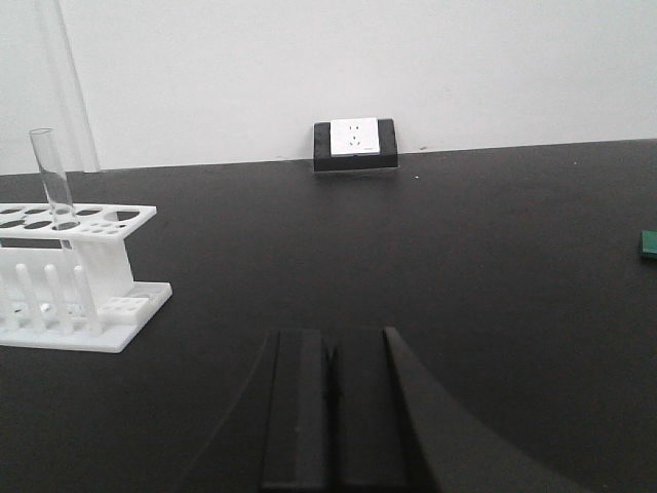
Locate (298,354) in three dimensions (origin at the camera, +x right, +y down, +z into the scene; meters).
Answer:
(-0.006, 0.025, 0.101)

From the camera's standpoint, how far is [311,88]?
3.002ft

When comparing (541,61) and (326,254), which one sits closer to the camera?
(326,254)

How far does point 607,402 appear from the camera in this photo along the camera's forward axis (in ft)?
1.097

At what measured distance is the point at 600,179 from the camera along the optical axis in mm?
722

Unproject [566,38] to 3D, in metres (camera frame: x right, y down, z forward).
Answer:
(0.408, -0.331, 0.876)

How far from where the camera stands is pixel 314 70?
90.1 cm

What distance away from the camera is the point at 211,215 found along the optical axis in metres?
0.689

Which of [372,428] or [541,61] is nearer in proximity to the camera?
[372,428]

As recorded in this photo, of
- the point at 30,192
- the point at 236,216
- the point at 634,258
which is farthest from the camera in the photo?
the point at 30,192

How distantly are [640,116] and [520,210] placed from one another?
0.471m

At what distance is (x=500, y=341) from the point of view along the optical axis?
0.401 m

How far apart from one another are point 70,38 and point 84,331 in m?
0.659

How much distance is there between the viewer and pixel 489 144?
954 mm

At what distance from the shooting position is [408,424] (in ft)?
0.265

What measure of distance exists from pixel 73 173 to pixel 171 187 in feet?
0.831

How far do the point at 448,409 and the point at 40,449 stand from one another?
0.331 meters

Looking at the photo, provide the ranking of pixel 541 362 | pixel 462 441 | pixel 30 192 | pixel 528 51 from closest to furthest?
1. pixel 462 441
2. pixel 541 362
3. pixel 30 192
4. pixel 528 51

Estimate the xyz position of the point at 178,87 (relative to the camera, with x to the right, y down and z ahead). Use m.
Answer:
(-0.270, -0.258, 0.917)

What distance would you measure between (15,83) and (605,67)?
104.4cm

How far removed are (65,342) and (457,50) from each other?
2.487 ft

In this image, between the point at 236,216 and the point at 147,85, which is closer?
the point at 236,216

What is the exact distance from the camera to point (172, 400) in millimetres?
359
